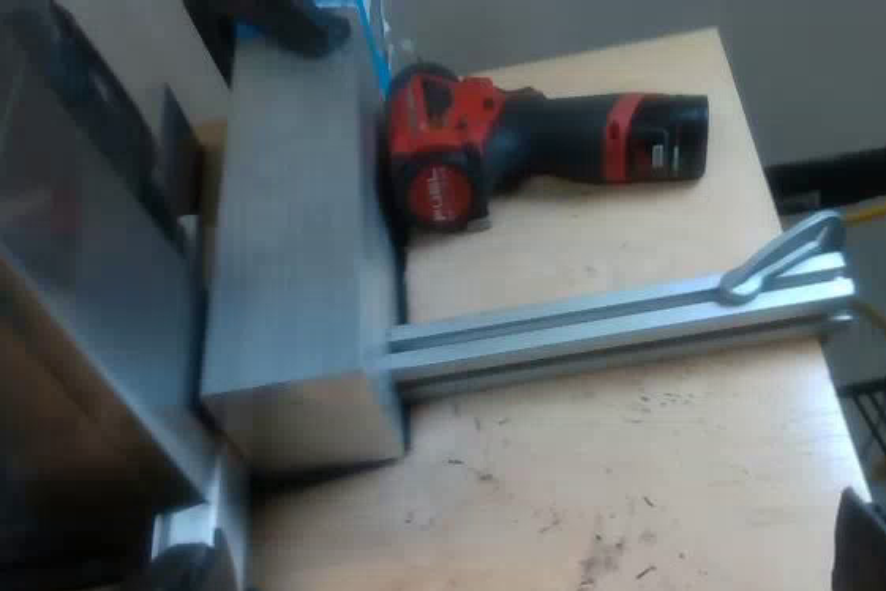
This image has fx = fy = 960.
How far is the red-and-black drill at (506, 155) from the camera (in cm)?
58.0
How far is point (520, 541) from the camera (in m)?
0.47
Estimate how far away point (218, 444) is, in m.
0.46
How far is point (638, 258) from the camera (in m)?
0.57
